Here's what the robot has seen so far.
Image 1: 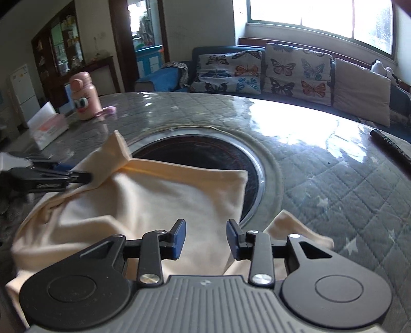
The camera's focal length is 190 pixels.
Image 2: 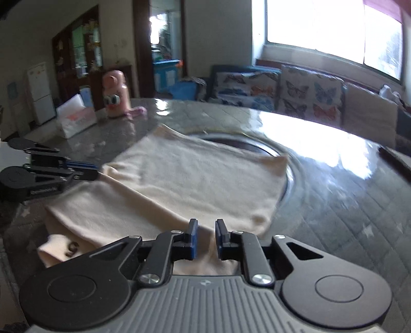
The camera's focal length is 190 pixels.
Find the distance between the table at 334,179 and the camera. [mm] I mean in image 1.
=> 256 millimeters
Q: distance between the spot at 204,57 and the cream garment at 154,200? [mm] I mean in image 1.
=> 1746 millimeters
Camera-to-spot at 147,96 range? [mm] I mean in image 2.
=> 2619 millimeters
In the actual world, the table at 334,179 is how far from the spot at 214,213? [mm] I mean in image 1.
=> 202 millimeters
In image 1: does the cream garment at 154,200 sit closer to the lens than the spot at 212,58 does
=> Yes
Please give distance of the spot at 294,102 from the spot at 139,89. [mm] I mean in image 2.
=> 2108 millimeters
